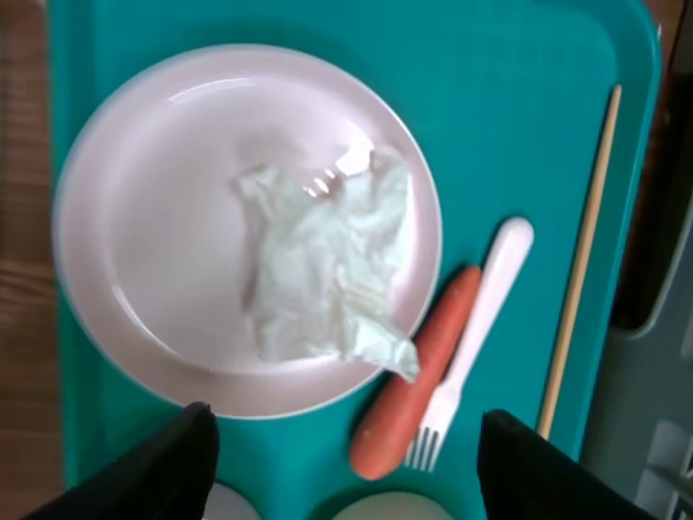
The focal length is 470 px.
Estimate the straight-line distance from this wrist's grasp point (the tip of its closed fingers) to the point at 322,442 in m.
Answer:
0.204

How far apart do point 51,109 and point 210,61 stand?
0.276ft

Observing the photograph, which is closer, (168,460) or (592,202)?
(168,460)

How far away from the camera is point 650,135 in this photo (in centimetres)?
27.1

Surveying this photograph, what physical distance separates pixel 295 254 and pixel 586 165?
0.177 meters

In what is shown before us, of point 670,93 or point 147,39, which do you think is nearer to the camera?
point 147,39

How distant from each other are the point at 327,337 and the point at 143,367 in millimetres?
96

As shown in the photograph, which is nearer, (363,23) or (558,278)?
(363,23)

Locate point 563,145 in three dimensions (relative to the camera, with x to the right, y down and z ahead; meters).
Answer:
(0.124, -0.066, 0.266)

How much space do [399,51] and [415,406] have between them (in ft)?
0.622

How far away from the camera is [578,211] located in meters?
0.276

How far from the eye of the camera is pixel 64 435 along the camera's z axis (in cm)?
26.3

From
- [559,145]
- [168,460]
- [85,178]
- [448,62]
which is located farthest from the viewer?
[559,145]

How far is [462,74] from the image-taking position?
24.8 cm

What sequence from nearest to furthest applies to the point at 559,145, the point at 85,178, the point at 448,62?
the point at 85,178, the point at 448,62, the point at 559,145

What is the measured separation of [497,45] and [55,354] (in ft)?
0.951

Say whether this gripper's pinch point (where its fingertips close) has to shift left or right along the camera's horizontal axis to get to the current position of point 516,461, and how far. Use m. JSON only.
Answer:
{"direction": "right", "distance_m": 0.028}

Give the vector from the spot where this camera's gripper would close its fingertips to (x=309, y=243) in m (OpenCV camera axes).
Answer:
(-0.019, -0.043, 0.149)

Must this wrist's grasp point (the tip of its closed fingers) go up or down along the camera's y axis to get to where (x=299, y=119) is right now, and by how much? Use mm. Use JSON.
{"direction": "up", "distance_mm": 102}

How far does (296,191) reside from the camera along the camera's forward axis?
23.6cm

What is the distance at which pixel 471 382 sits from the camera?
289mm

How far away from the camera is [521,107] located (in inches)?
10.16

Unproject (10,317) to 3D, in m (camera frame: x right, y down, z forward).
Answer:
(-0.177, 0.030, 0.246)

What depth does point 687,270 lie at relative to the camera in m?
0.248

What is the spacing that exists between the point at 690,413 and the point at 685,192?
0.118 metres

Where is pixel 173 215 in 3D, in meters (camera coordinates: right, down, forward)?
(-0.088, -0.023, 0.241)

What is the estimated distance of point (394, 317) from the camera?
0.839ft
